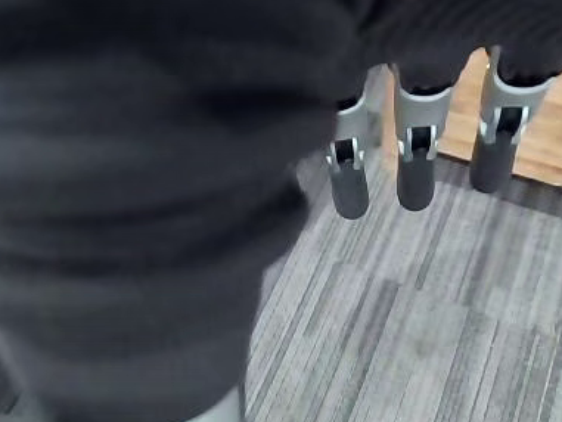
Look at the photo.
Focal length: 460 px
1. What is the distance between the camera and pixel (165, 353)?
About 87 mm.
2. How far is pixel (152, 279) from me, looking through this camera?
About 75 mm.
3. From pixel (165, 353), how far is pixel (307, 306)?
About 648 mm.
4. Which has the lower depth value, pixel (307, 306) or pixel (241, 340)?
Pixel (241, 340).
